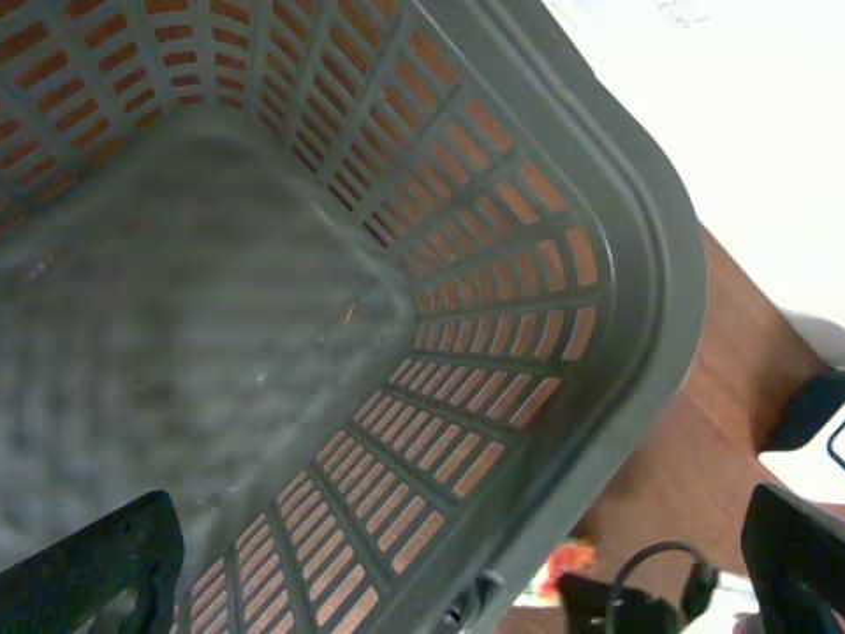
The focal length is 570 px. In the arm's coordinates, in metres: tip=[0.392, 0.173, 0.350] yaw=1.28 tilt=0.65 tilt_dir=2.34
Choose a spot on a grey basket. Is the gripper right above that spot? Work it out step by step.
Grey basket: pixel (301, 252)
Going straight down, the gripper lands at: (300, 407)
Error right in the image ≈ -0.003 m
Error up in the image ≈ 0.112 m
Image right, in the arm's axes = (cos(yaw), sin(yaw)) = (cos(1.28), sin(1.28)) = (0.287, 0.958)
Image up, in the arm's axes = (-sin(yaw), cos(yaw)) = (-0.958, 0.287)
Move = error right × image right + error up × image up = -0.003 × (0.287, 0.958) + 0.112 × (-0.958, 0.287) = (-0.108, 0.029) m
Goal = tip + move = (0.392, 0.173) + (-0.108, 0.029) = (0.284, 0.202) m
Distance to move = √((-0.108)² + 0.029²) = 0.112 m
Lined up (within 0.02 m)? 0.112 ≥ 0.02, so no
